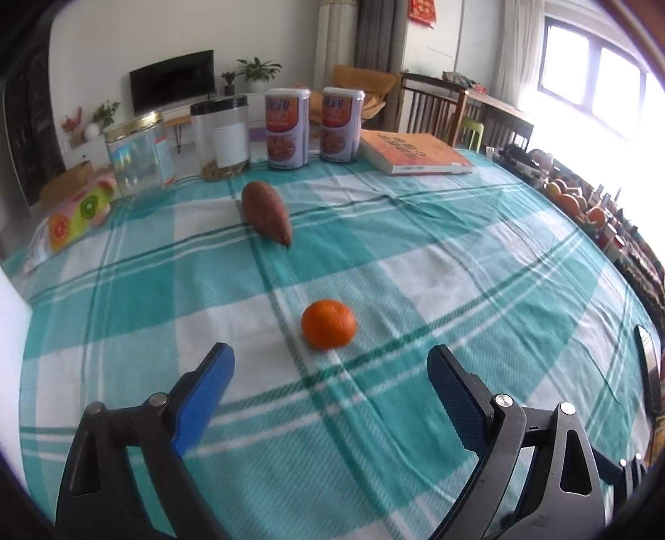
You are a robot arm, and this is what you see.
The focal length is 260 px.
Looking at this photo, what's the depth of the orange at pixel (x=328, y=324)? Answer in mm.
153
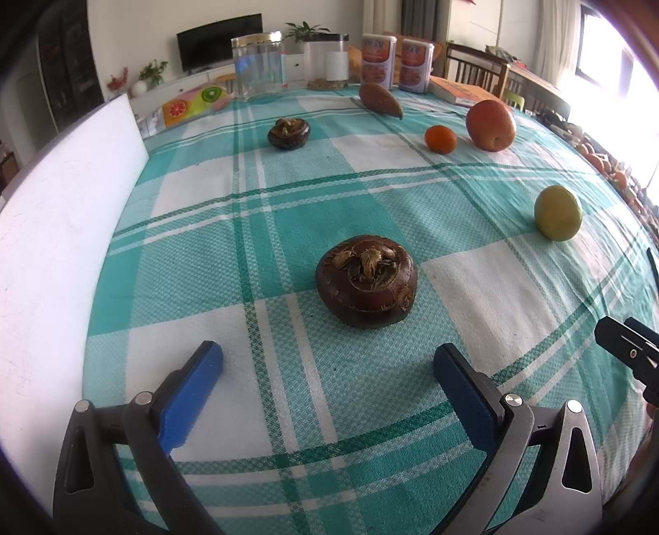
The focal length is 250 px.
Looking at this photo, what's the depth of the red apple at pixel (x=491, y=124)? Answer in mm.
215
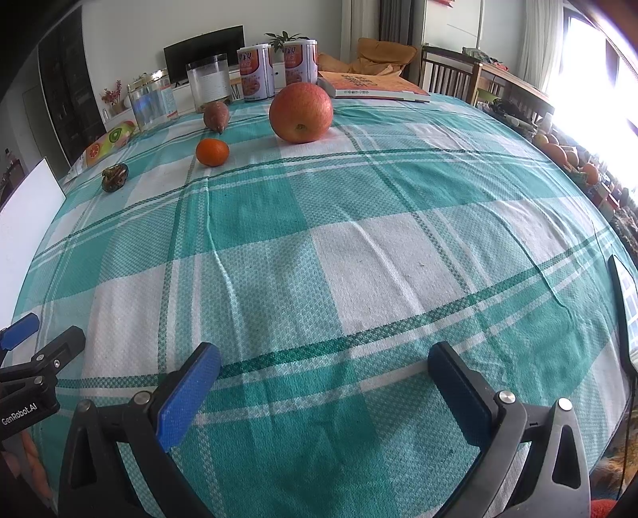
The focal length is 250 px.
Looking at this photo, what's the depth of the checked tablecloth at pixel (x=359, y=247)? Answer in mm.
148
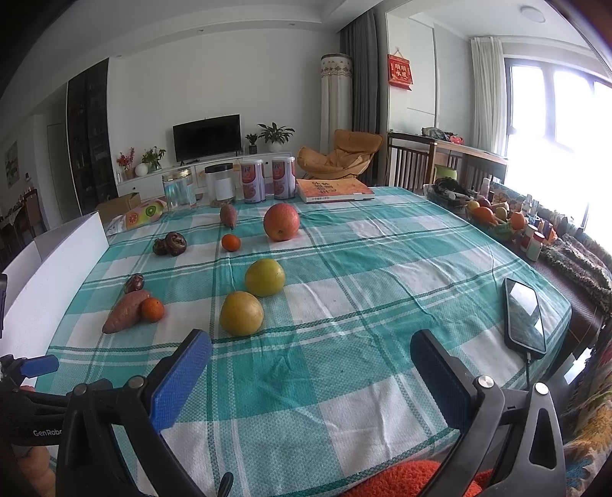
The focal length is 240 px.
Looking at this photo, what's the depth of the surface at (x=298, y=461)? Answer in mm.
134
